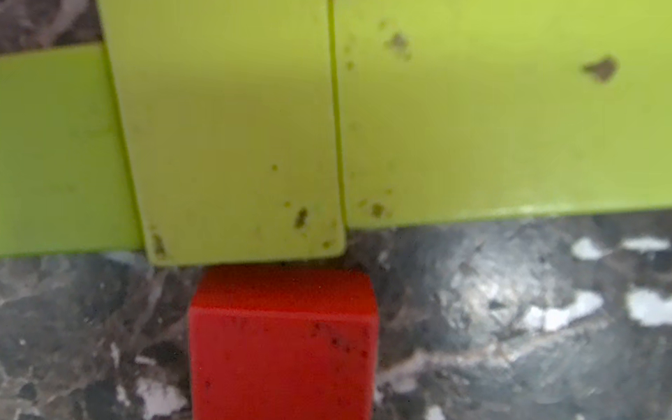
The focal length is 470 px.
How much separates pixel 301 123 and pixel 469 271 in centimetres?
4.2

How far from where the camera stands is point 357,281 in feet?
0.265

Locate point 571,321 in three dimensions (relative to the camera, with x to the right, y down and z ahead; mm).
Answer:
(41, 18, 89)

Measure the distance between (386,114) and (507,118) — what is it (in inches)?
0.60

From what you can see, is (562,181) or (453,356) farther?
(453,356)

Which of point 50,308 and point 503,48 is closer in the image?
point 503,48

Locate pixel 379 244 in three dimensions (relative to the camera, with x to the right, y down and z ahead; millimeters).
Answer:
(7, 6, 84)

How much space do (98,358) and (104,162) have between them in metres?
0.046

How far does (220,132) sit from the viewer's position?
6.2 centimetres

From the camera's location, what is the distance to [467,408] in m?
0.095

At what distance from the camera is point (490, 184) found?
6.5 cm

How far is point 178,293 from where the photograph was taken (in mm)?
86

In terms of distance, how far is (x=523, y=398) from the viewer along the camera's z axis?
94 mm

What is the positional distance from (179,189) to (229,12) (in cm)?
2.3

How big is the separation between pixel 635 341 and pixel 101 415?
0.104 metres

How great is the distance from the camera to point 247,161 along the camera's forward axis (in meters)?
0.063

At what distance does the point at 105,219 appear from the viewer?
6.6 centimetres

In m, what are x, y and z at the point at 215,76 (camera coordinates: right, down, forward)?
(-0.016, -0.016, 0.059)

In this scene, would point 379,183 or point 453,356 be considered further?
point 453,356

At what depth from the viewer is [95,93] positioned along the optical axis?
61 mm

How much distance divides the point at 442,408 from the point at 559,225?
0.039m
